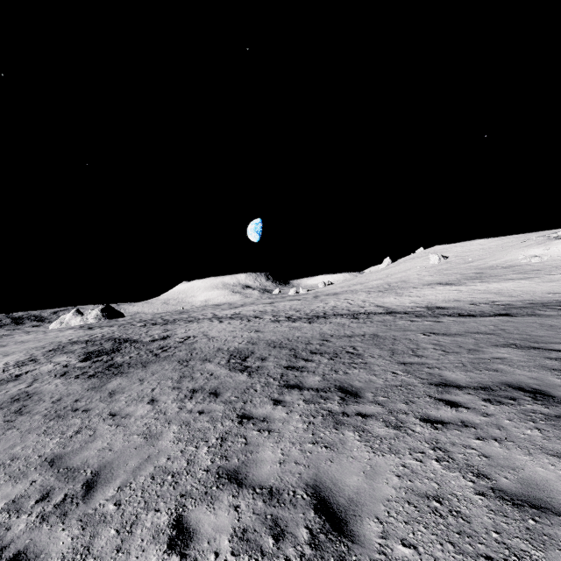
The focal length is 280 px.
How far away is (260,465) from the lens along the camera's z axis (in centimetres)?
484

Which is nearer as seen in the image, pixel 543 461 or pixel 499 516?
pixel 499 516

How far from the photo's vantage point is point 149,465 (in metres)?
5.23

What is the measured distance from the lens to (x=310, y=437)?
5.55 meters

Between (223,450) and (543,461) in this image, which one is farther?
(223,450)

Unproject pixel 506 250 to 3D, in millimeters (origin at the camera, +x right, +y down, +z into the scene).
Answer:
(38047, -5098, 47281)

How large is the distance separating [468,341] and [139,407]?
12.4 meters

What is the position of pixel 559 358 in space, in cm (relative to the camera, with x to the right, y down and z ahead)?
(825, 232, 829)

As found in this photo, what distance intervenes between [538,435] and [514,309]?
55.1 feet

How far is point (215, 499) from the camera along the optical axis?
4164 millimetres

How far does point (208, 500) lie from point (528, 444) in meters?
5.15

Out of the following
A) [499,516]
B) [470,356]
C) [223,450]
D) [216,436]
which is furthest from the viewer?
[470,356]

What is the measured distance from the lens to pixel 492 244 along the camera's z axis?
58.5 m

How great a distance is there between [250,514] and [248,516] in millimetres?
47

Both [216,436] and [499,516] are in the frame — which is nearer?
[499,516]

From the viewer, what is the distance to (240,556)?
3209mm

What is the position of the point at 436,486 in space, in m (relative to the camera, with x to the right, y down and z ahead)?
(2.17, 2.87, 3.92)

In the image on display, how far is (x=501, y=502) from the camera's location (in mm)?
3520

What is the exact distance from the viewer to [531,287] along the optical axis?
25.6 meters

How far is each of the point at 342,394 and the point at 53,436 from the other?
24.2 ft

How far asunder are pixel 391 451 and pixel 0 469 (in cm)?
773

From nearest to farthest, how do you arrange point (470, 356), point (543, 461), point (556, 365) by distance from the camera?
point (543, 461), point (556, 365), point (470, 356)

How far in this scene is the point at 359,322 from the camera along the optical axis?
20.5 meters
